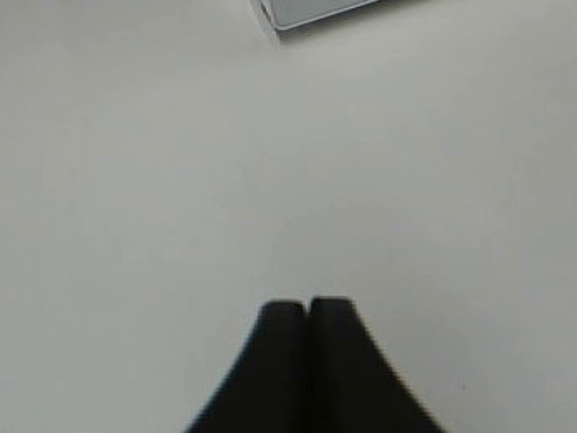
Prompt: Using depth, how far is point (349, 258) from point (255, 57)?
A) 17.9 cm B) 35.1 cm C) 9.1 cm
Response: A

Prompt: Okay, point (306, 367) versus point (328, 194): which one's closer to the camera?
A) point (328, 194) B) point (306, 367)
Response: B

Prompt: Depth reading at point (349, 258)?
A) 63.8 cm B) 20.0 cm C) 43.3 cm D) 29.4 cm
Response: C

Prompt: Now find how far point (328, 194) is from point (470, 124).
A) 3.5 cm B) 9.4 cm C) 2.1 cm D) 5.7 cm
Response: B

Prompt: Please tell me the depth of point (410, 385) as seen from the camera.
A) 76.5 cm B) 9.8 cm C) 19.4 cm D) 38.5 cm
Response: D

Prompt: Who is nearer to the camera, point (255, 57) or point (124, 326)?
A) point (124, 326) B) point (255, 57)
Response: A

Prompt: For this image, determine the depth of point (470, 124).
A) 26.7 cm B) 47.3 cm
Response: B

